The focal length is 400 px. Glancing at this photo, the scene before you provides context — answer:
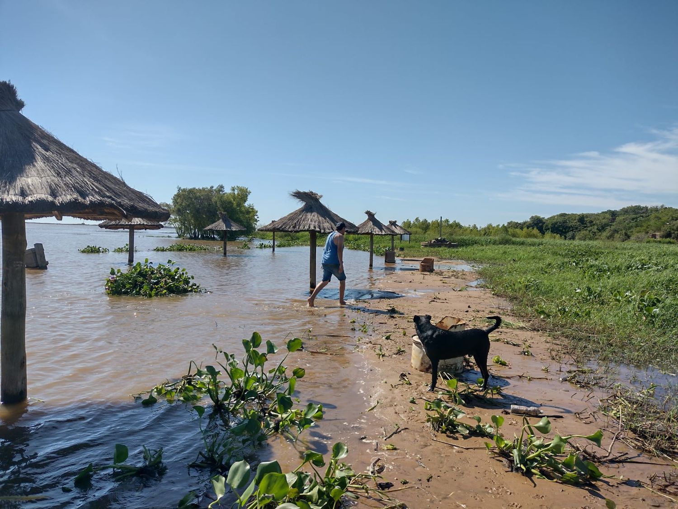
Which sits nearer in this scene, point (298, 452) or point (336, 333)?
point (298, 452)

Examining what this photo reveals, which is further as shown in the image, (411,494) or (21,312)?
(21,312)

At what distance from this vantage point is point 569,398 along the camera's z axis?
4473mm

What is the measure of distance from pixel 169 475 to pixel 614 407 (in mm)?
4263

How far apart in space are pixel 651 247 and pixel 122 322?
32361mm

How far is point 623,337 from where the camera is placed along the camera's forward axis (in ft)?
21.3

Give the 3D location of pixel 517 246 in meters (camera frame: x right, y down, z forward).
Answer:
(15.43, -0.72, 34.59)

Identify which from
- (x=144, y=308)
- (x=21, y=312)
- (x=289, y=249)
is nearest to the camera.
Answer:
(x=21, y=312)

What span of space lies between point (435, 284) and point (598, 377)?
979cm

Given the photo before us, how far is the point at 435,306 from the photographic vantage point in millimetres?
10039

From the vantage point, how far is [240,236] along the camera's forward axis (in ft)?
174

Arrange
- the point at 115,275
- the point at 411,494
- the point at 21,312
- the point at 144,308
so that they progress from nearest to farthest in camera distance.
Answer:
the point at 411,494, the point at 21,312, the point at 144,308, the point at 115,275

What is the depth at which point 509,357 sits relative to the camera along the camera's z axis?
19.5 feet

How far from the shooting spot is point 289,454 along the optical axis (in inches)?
134

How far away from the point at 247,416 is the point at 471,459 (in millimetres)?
1979

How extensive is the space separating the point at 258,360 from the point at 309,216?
8.14 meters

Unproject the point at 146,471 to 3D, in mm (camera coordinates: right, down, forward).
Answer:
(-1472, 1659, 3061)

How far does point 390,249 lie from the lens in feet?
85.6

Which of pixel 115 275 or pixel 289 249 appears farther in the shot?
pixel 289 249

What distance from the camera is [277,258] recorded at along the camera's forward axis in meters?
25.6

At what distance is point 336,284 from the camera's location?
14312 mm

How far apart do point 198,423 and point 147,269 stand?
8.78 meters

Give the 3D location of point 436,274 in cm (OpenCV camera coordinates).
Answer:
(437, 90, 1792)
